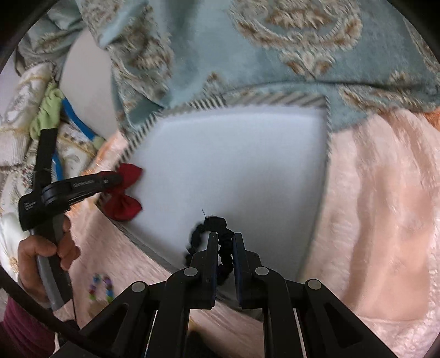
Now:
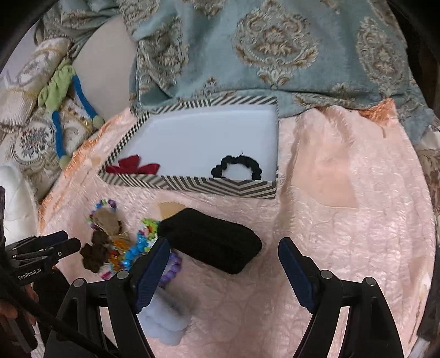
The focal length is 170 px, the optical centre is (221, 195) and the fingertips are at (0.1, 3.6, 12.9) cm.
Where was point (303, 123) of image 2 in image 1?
[372, 151]
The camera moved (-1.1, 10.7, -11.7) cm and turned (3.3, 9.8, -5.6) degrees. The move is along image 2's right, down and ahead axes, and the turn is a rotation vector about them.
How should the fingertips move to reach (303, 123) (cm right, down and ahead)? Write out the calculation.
In image 1: (372, 151)
Lens distortion: too large to triangulate
Estimated depth ≈ 26.7 cm
Right of the camera ≈ 15.2 cm
Down from the camera ≈ -13.2 cm
Offset = (right, down, depth) − fingertips = (15.2, -13.2, 26.7) − (0.1, 3.6, 12.9) = (15.1, -16.8, 13.8) cm
Between the fingers? no
